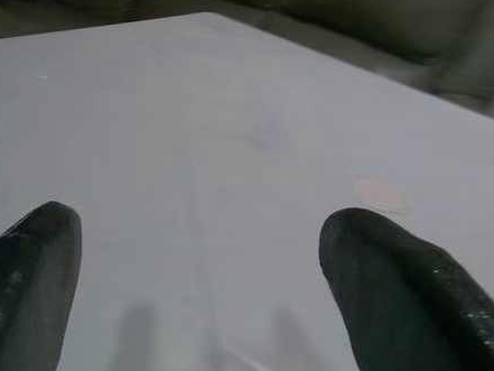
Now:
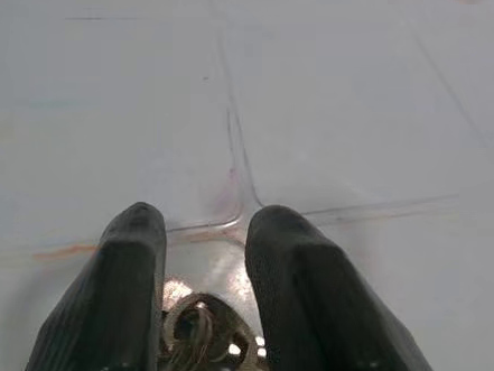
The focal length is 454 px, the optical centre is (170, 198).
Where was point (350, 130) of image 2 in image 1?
[291, 334]
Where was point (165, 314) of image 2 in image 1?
out of view
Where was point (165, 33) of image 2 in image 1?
[146, 250]
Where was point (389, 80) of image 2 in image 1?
[320, 285]
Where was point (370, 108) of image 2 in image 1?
[306, 312]
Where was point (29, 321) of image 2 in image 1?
out of view
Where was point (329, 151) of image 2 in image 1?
[276, 355]
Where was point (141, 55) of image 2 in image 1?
[128, 272]
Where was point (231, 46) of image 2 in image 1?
[197, 260]
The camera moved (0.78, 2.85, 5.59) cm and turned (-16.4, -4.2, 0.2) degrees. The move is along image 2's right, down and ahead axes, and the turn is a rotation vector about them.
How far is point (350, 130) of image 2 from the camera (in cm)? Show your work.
In image 1: (291, 334)
Lens distortion: small
Corrected for the turn = (291, 334) rotated by (16.4, 4.2, -0.2) degrees = (322, 201)
Parallax in y = 201 - 130 = 71 px
Pixels from centre = 201 - 198 = 3 px
Depth = (focal length × move down - pixels from centre × move ahead) / parallax = (454 × 2.85 - 3 × 5.59) / 71 = (1293.9 - 16.77) / 71 = 1277.13 / 71 = 18.0 cm
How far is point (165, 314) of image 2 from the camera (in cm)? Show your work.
In image 1: out of view, so can't triangulate
Depth by eye ≈ 12.2 cm
